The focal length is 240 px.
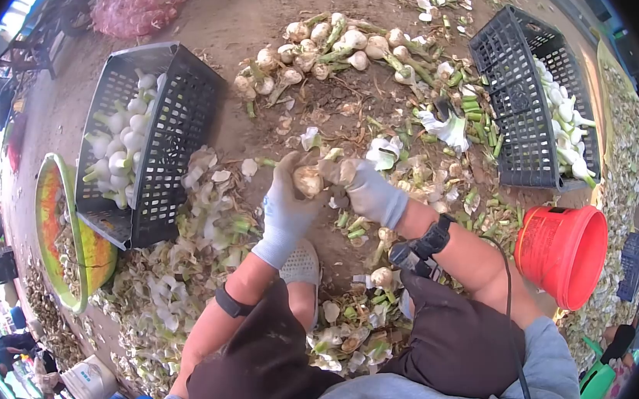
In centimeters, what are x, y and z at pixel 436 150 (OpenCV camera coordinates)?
(28.7, -12.0, 52.2)

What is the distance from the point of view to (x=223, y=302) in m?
0.30

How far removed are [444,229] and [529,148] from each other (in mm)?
372

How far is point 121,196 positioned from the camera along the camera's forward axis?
0.47 m

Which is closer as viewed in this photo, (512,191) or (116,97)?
(116,97)

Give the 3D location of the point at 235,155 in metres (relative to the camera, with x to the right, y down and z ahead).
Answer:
(-0.207, -0.111, 0.562)

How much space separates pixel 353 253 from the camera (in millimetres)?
561

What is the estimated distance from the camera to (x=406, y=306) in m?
0.54

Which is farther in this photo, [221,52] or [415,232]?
[221,52]

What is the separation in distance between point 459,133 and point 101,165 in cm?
89.3

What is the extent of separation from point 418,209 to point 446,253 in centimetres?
8.0

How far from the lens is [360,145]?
0.53m

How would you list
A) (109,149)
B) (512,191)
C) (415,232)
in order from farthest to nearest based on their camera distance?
1. (512,191)
2. (109,149)
3. (415,232)

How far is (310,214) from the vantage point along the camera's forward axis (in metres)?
0.33

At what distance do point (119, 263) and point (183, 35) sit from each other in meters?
0.83

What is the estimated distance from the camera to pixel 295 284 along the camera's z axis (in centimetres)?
51.9

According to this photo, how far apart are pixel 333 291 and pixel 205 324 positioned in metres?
0.35

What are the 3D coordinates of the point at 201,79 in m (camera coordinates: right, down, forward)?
(-0.273, -0.284, 0.456)

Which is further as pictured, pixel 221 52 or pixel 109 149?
pixel 221 52

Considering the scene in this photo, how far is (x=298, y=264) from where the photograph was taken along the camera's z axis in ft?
1.71

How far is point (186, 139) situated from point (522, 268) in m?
1.01

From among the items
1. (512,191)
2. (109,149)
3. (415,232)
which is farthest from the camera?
(512,191)

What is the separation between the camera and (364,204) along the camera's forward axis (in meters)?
0.33
